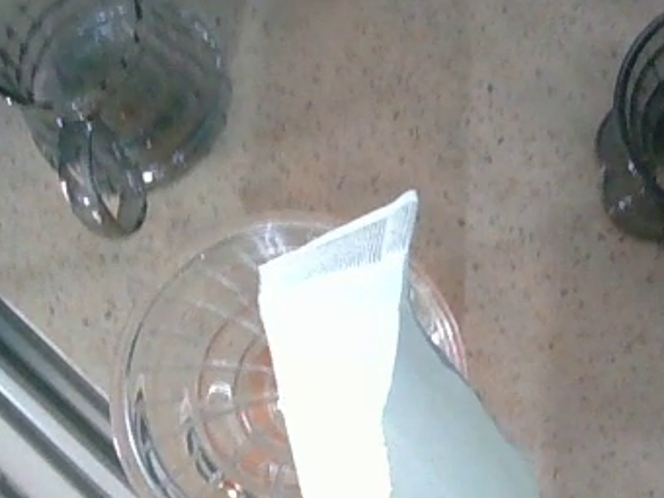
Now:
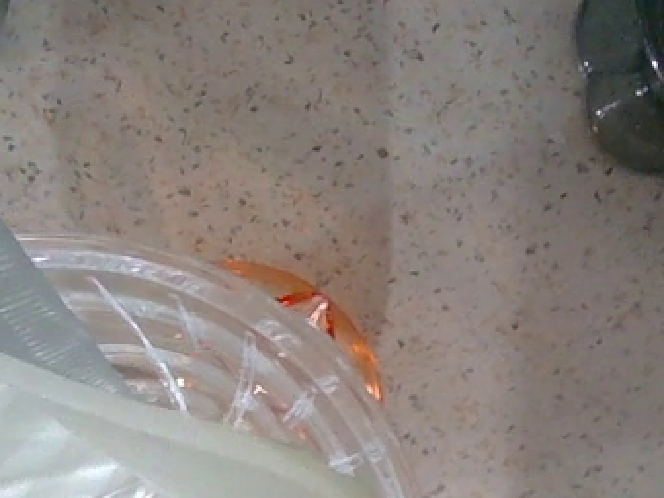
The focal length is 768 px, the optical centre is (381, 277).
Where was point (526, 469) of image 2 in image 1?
[557, 450]
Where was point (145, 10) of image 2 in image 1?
[309, 127]
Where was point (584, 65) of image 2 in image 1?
[602, 167]
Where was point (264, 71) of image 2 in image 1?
[384, 167]
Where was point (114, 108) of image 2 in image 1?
[284, 188]
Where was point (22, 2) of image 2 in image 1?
[232, 121]
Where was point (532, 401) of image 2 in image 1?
[563, 400]
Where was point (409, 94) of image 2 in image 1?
[481, 184]
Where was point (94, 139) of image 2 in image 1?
[270, 208]
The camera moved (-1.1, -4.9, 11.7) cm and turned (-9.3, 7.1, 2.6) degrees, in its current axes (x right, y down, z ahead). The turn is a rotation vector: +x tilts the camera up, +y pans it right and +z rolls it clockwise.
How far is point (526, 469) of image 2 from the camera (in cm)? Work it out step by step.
In image 1: (557, 450)
Lens distortion: small
With the camera's turn undone = (557, 450) rotated by (9.3, -7.1, -2.6) degrees = (461, 315)
Disparity in y = 315 - 469 = -154 px
Pixels from centre = 315 - 277 = 38 px
Depth = (focal length · move down - pixels from centre · move ahead) / disparity = (768 · (-4.9) - 38 · 11.7) / (-154) = (-3763.2 - 444.6) / (-154) = -4207.8 / (-154) = 27.3 cm
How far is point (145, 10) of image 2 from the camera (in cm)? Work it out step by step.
In image 1: (309, 127)
Lens distortion: small
With the camera's turn undone = (309, 127) rotated by (9.3, -7.1, -2.6) degrees = (195, -7)
Disparity in x = 195 - 145 = 50 px
Pixels from centre = 195 - 381 = -186 px
Depth = (focal length · move right - pixels from centre · move ahead) / disparity = (768 · (-1.1) - (-186) · 11.7) / 50 = (-844.8 - (-2176.2)) / 50 = 1331.4 / 50 = 26.6 cm
